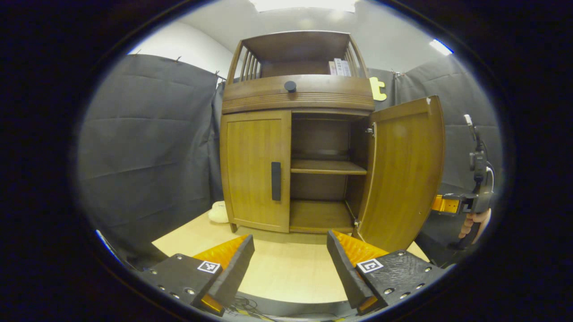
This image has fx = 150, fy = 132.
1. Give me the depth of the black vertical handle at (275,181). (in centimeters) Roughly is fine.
52 cm.
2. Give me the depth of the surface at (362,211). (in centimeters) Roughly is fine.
49 cm.
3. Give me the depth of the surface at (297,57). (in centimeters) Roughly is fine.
79 cm.
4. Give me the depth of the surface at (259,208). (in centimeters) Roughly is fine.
61 cm.
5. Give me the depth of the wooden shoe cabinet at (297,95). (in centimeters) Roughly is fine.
49 cm.
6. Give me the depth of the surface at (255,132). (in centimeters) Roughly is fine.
55 cm.
